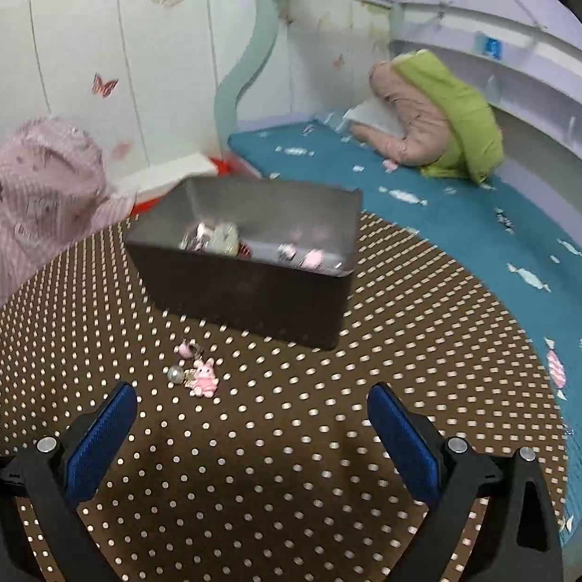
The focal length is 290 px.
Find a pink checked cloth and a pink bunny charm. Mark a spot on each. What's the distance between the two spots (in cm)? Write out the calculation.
Pink checked cloth: pixel (14, 205), depth ≈ 54.9 cm
Pink bunny charm: pixel (203, 384), depth ≈ 17.0 cm
Gap in the image plane ≈ 69.1 cm
Depth gap = 54.9 - 17.0 = 37.9 cm
Total distance = √(gap in the image plane² + depth gap²) = √(69.1² + 37.9²) = 78.8 cm
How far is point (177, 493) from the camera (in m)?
0.13
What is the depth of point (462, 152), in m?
0.79
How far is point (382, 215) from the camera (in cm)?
75.6
